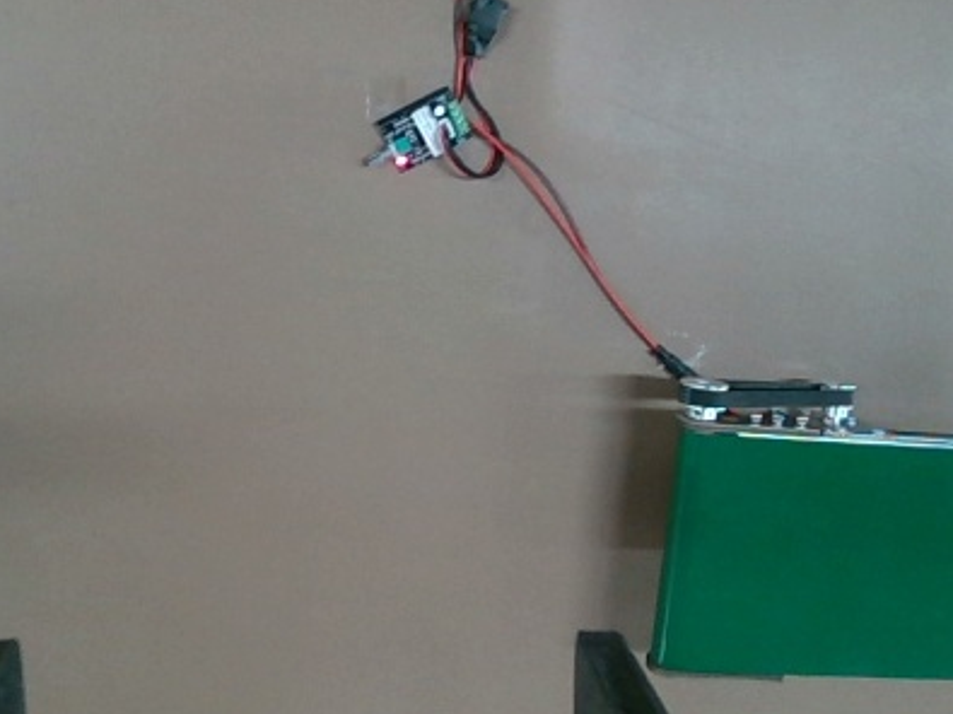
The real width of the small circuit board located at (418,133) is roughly 4 cm.
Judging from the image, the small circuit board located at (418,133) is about 6 cm long.
